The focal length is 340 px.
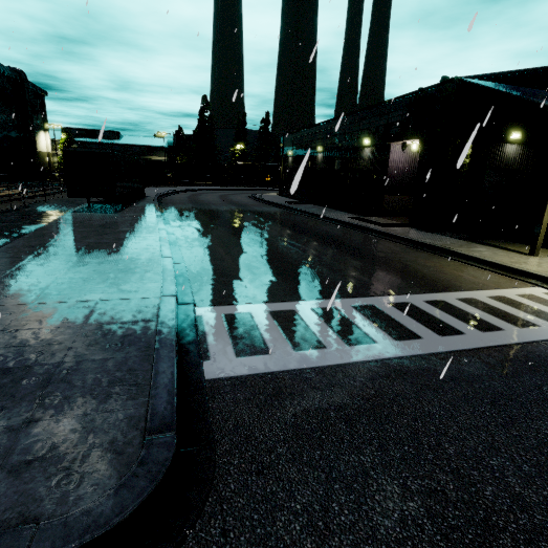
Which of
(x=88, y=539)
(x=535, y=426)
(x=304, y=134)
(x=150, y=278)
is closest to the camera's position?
(x=88, y=539)

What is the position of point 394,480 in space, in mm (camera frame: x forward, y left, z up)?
(3543, -1258, -2153)

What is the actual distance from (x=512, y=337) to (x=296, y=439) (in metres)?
5.56

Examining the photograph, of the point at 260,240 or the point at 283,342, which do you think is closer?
the point at 283,342

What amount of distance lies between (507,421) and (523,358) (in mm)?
2221

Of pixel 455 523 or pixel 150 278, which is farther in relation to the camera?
pixel 150 278

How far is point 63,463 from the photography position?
323 cm

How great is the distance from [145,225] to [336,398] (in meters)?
14.6

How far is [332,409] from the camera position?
15.0 feet

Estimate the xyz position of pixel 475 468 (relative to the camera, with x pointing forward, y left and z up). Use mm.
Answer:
(3734, -2214, -2143)

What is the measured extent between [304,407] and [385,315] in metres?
3.93

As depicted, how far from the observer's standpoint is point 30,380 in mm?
4419

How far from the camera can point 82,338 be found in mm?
5542

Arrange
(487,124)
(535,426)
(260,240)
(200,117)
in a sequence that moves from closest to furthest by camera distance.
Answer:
(535,426), (260,240), (487,124), (200,117)

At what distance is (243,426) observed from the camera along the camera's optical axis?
417cm

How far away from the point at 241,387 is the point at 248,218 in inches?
761

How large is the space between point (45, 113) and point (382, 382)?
78.2 m

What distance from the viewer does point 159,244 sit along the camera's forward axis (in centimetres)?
1269

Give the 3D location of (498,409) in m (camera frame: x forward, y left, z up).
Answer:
(4.74, -3.14, -1.89)

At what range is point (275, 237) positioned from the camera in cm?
1678

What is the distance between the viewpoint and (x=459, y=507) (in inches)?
129

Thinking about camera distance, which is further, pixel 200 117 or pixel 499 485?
pixel 200 117

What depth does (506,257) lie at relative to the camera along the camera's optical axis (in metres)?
13.4
